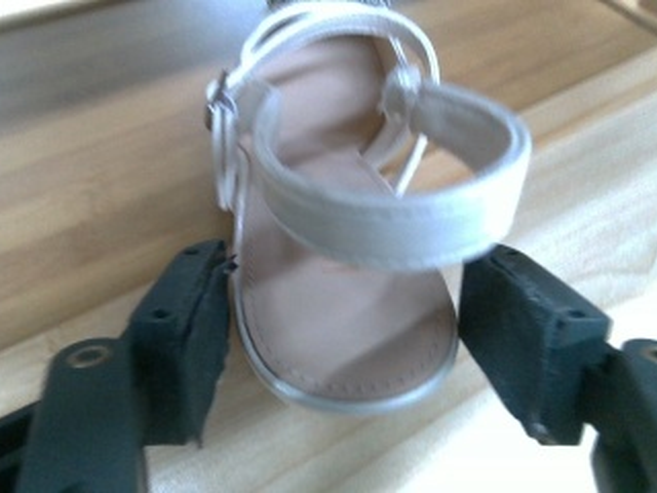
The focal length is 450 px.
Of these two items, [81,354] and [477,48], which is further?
[477,48]

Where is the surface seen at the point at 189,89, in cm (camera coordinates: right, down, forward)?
(-6.9, -7.8, 21.7)

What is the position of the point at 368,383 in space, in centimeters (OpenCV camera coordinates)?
(0.8, 2.7, 8.9)

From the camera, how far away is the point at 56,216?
170 mm

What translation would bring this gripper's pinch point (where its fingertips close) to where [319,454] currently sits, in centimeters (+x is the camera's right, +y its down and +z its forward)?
(-0.5, 6.0, 2.8)

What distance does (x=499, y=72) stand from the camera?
24.9 cm

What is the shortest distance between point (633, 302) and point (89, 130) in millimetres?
243

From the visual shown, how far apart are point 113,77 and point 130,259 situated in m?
0.110

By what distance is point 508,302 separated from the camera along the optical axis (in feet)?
0.273

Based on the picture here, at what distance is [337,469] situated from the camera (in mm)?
139

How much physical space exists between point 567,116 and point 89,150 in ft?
0.758

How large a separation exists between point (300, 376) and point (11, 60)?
0.776 ft

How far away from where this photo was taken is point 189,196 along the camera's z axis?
0.183 m

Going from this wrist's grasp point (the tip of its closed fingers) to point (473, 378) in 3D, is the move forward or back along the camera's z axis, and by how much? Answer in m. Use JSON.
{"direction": "forward", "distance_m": 0.047}

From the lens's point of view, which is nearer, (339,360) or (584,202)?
(339,360)

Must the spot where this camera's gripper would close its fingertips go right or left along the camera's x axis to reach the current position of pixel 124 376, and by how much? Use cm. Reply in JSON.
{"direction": "left", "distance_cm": 3.1}

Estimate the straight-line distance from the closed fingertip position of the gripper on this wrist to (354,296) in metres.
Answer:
0.013

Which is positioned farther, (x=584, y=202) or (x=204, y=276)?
(x=584, y=202)

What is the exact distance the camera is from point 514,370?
3.20 inches

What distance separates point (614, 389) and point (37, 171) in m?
0.208

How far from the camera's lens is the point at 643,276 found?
0.192 metres

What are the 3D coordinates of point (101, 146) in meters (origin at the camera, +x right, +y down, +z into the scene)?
(-0.102, -0.045, 0.192)

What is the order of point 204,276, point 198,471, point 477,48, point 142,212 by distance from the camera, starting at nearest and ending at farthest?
point 204,276
point 198,471
point 142,212
point 477,48

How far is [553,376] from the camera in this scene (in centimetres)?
7.3

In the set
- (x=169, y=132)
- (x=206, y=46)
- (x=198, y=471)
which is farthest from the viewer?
(x=206, y=46)

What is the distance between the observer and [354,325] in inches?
3.78

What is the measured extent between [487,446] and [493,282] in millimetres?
87
